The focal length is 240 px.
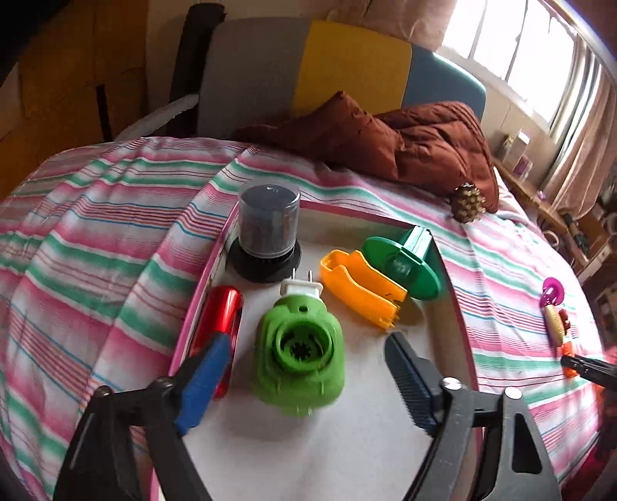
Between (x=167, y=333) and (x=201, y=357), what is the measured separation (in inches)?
3.21

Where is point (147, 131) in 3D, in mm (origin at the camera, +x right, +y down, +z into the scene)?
(-449, -389, 473)

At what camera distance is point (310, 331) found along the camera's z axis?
4.66 inches

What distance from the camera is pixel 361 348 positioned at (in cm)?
15.7

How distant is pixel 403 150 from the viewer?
1.047 ft

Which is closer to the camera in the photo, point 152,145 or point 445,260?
point 445,260

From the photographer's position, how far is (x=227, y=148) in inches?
12.33

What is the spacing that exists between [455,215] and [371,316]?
26.6 cm

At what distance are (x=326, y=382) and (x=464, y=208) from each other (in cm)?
33.2

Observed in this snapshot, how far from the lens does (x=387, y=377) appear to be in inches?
5.73

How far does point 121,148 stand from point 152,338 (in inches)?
15.70

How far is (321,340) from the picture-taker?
0.12 metres

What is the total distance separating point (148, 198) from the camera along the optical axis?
0.746 feet

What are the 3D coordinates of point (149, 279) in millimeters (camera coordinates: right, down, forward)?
(-123, 8, 157)

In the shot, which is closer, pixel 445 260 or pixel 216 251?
pixel 216 251

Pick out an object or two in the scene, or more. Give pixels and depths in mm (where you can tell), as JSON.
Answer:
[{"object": "dark lidded jar", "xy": [267, 232], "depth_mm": 154}, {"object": "pink-rimmed tray", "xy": [201, 293], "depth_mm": 138}, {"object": "yellow clip", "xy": [362, 293], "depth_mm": 158}, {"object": "red cylinder", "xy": [220, 327]}]

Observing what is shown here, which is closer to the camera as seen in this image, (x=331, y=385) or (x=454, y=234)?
(x=331, y=385)

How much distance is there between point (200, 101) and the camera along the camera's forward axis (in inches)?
26.45
